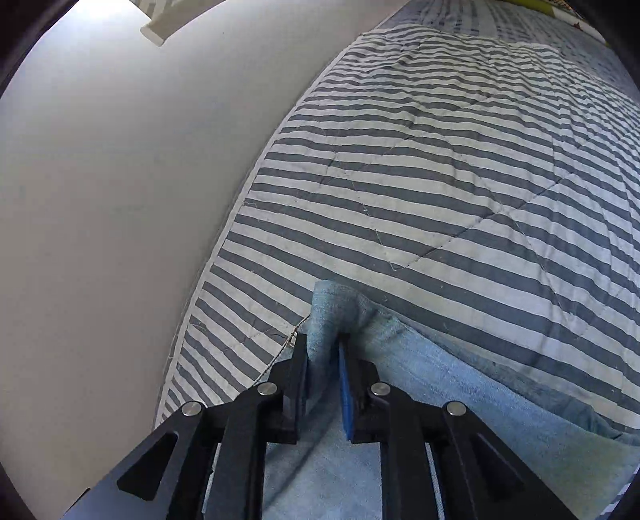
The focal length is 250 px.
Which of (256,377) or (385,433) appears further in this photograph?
(256,377)

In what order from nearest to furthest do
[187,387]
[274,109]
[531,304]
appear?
1. [531,304]
2. [187,387]
3. [274,109]

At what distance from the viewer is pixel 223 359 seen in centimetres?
20.1

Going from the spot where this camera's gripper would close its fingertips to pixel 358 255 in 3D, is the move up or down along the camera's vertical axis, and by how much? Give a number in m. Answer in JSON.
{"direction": "up", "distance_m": 0.053}

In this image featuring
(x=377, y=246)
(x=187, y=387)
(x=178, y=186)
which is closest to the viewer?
(x=377, y=246)

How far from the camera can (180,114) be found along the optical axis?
22.0cm

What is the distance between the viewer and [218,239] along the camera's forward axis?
0.263 meters

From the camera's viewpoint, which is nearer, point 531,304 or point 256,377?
point 531,304

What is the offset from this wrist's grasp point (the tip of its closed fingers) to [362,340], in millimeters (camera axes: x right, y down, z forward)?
(23, -1, 10)

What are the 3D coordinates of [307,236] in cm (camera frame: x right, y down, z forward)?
(-1.1, -3.4, 19.6)

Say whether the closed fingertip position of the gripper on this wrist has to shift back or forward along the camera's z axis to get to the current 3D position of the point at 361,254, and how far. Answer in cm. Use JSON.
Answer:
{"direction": "forward", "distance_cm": 3.9}

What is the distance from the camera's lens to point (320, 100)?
0.826ft

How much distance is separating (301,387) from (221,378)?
15.2 cm

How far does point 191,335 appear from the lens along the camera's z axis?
0.233 meters

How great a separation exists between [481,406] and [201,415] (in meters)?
0.127

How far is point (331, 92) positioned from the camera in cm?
24.8

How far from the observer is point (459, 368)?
10.9 centimetres

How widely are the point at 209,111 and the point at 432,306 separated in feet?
1.114

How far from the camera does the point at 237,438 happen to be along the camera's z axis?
52 millimetres

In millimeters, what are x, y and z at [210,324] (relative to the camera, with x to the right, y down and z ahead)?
(-107, 44, 222)

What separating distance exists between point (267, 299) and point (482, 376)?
0.534ft

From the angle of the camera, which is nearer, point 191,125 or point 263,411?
point 263,411

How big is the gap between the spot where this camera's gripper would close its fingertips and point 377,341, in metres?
0.032

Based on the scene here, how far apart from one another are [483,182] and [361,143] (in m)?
0.113

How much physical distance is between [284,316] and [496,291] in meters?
0.147

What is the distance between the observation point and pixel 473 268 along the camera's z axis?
13.0 centimetres

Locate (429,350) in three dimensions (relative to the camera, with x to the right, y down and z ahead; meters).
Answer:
(0.058, 0.038, 0.121)
